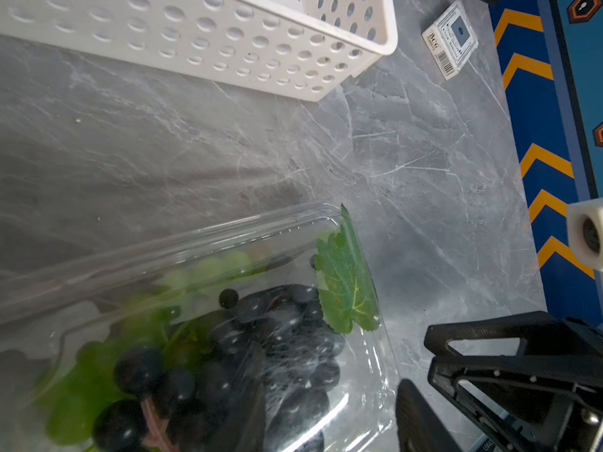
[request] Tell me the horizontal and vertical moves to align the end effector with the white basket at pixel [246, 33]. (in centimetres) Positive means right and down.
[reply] (-4.7, -10.8)
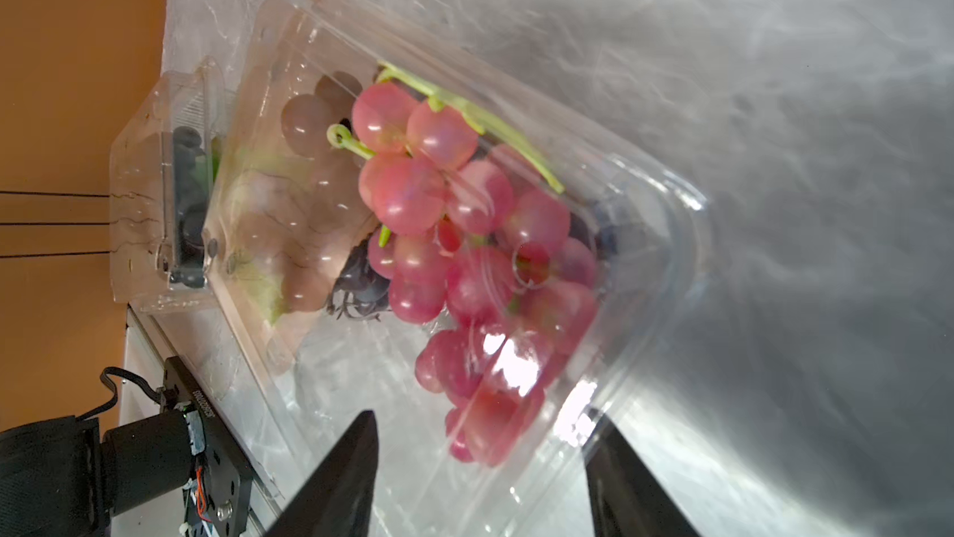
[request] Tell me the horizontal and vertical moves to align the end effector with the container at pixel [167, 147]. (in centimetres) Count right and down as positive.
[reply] (-17.7, -2.4)
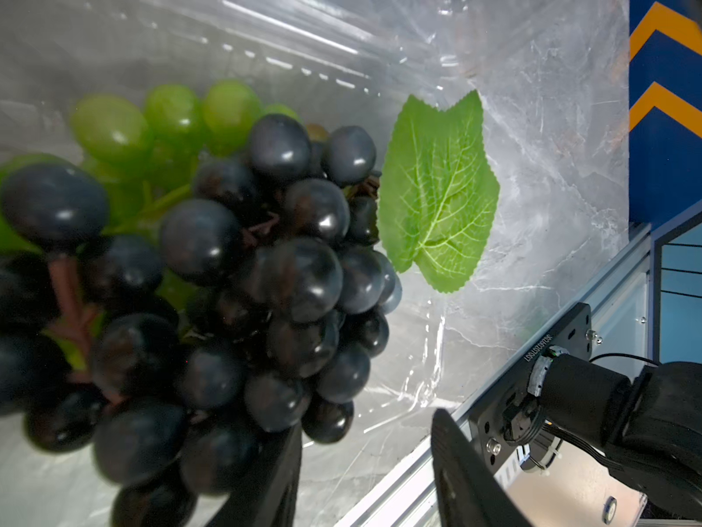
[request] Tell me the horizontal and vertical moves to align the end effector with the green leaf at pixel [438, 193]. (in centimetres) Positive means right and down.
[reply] (2.6, -5.9)
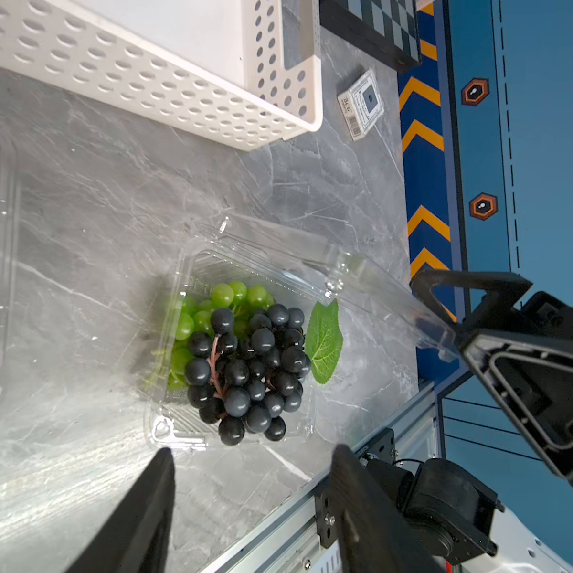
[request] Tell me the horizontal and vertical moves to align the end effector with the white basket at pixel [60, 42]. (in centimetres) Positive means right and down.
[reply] (-10.3, -11.7)
